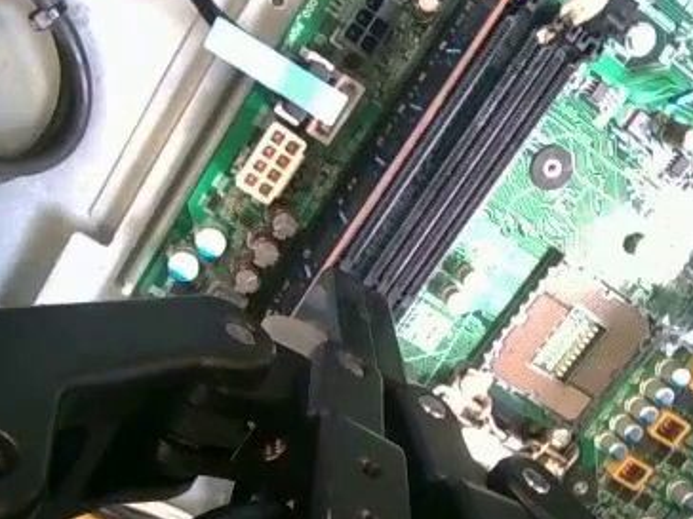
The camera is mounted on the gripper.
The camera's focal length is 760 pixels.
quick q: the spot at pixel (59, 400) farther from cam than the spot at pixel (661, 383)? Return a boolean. False
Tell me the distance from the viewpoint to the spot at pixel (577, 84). 20.7 centimeters.
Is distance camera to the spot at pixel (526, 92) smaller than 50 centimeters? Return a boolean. True
